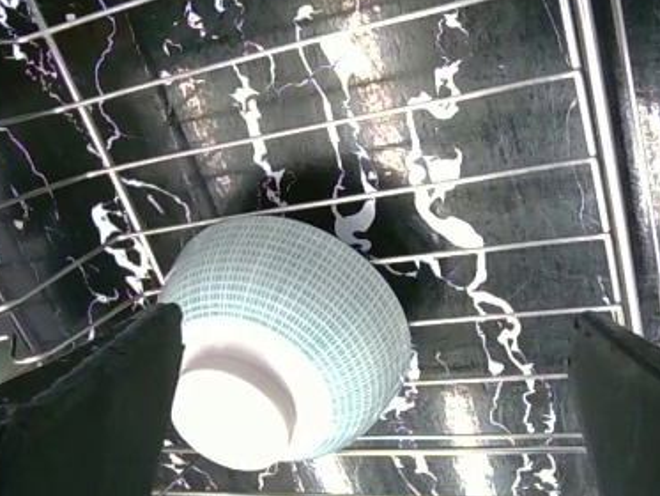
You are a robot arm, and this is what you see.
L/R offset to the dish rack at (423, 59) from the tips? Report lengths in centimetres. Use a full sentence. To line the gripper up with the dish rack at (423, 59), it needs to move 2.0 cm right.
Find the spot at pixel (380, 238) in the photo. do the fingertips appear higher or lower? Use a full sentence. In the photo, the fingertips appear lower than the spot at pixel (380, 238).
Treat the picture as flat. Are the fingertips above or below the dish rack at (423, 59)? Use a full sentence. The fingertips appear below the dish rack at (423, 59) in the picture.
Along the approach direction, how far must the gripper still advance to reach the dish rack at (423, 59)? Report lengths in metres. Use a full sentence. The along-axis distance from the fingertips to the dish rack at (423, 59) works out to 0.135 m.
